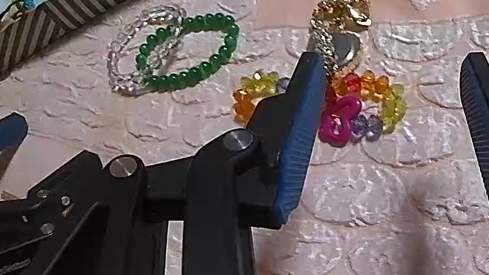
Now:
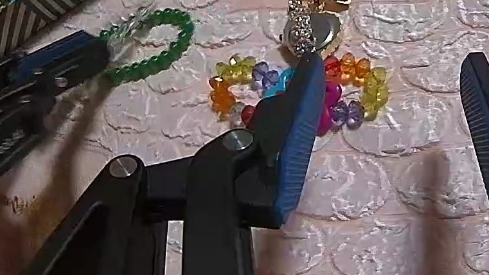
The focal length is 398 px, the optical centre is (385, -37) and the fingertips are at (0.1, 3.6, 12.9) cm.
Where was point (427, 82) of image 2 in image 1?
[442, 99]
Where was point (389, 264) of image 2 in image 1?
[404, 267]
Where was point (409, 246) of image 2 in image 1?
[423, 250]
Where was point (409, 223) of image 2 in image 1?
[424, 229]
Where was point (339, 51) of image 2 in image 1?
[359, 68]
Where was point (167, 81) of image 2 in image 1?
[191, 93]
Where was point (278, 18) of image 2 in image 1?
[300, 37]
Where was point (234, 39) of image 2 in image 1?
[258, 55]
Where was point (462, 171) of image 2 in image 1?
[473, 181]
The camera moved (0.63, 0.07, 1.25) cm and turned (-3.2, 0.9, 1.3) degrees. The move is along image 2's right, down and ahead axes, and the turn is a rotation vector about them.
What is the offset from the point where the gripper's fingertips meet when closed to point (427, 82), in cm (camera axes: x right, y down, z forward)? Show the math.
Match in image 1: (442, 99)
Lens distortion: too large to triangulate
Depth by eye: about 15.9 cm
Right of the camera = (x - centre x) * depth / focal length = (427 - 385) * 15.9 / 398 = 1.7 cm
Down from the camera = (y - centre y) * depth / focal length = (82 - (-37)) * 15.9 / 398 = 4.8 cm
From the fingertips = (right, down, depth) - fingertips = (1.7, 4.8, 15.9) - (0.1, 3.6, 12.9) = (1.6, 1.2, 3.0) cm
Between the fingers? no
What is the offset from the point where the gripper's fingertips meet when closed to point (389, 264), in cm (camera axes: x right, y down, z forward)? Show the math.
Match in image 1: (404, 267)
Lens distortion: too large to triangulate
Depth by eye: about 11.2 cm
Right of the camera: about 0.2 cm
Down from the camera: about 10.7 cm
From the fingertips = (right, down, depth) - fingertips = (0.2, 10.7, 11.2) - (0.1, 3.6, 12.9) = (0.1, 7.1, -1.7) cm
Between the fingers? no
